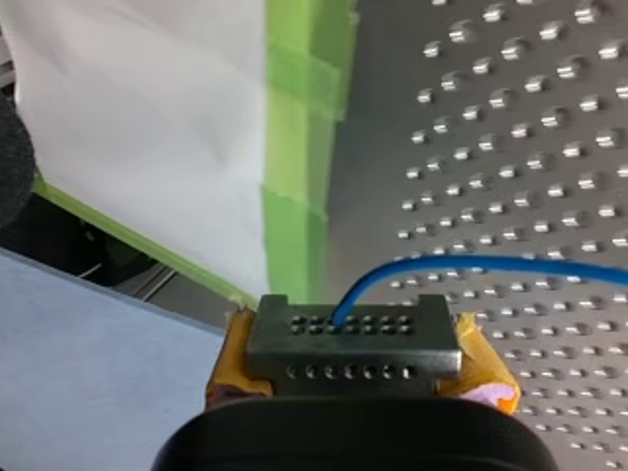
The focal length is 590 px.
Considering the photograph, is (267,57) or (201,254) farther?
(201,254)

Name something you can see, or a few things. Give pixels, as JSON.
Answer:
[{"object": "cable", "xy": [552, 265]}]

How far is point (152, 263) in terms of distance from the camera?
101.3 cm

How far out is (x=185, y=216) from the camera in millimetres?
417

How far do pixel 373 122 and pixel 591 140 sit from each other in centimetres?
9.1

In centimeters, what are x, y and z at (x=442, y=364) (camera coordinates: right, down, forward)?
(2.5, 2.5, 11.4)

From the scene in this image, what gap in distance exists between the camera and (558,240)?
24.5cm

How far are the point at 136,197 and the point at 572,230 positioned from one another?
31.7 cm

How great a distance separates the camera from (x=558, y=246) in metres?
0.247

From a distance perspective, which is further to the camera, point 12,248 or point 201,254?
point 12,248

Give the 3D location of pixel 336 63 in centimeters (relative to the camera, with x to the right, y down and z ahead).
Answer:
(1.0, -7.3, 25.4)

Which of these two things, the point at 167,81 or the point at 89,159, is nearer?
the point at 167,81

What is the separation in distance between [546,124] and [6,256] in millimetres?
436

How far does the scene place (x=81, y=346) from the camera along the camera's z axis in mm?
525

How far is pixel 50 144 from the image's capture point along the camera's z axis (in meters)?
0.483

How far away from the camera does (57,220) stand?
88.5 centimetres

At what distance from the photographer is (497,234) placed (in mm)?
262

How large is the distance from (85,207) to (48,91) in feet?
0.342
